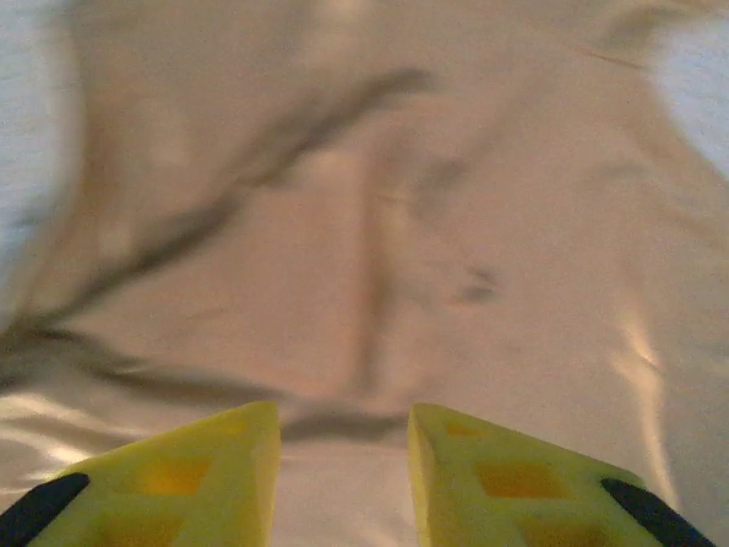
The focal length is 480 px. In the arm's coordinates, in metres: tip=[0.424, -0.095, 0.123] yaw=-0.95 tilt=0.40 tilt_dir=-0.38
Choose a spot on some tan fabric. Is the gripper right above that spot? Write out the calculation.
Tan fabric: at (379, 185)
Where the gripper would land: (253, 271)
Offset right in the picture ≈ 0.054 m
Offset up in the picture ≈ 0.033 m
Picture right, in the arm's axes = (cos(yaw), sin(yaw)) = (cos(-0.95), sin(-0.95)) = (0.582, -0.813)
Picture up, in the arm's axes = (-sin(yaw), cos(yaw)) = (0.813, 0.582)
Move = offset right × picture right + offset up × picture up = 0.054 × (0.582, -0.813) + 0.033 × (0.813, 0.582) = (0.058, -0.025) m
Goal = tip + move = (0.424, -0.095) + (0.058, -0.025) = (0.482, -0.120) m
Distance to move = √(0.058² + (-0.025)²) = 0.063 m
Lined up (within 0.02 m)? 0.063 ≥ 0.02, so no
